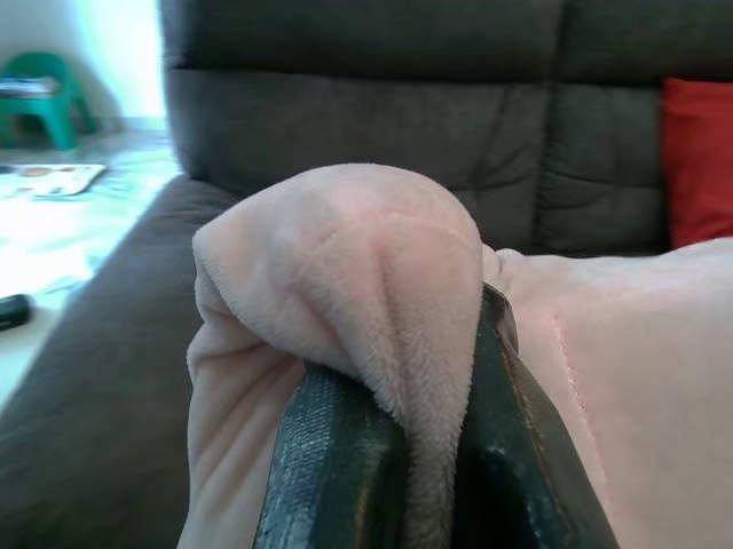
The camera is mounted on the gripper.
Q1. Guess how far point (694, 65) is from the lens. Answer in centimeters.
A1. 87.2 cm.

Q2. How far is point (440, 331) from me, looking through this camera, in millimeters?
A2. 59 mm.

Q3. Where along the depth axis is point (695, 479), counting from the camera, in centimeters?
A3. 8.4 cm.

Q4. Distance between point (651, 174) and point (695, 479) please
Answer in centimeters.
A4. 98.9 cm.

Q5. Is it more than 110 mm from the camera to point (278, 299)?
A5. No.

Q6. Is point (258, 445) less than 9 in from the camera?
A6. Yes.

